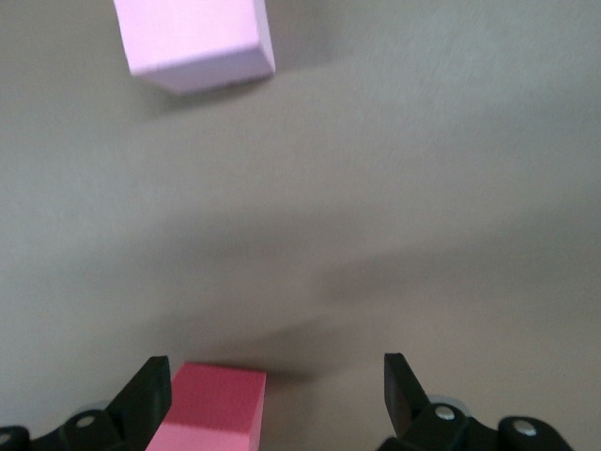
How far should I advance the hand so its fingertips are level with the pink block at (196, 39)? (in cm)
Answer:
Around 1.4 centimetres.
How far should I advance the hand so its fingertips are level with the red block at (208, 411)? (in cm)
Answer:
Around 4.3 centimetres.
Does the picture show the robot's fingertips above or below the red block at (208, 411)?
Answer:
Above.
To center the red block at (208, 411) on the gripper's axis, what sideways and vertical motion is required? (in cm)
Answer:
Left 4.4 centimetres; down 5.4 centimetres.
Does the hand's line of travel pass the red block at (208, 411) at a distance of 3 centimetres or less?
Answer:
No.
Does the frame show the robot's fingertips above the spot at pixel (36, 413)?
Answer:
Yes.
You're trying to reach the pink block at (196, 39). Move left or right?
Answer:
Left.
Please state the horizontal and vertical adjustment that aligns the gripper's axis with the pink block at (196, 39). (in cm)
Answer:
Left 3.6 centimetres; up 14.2 centimetres.
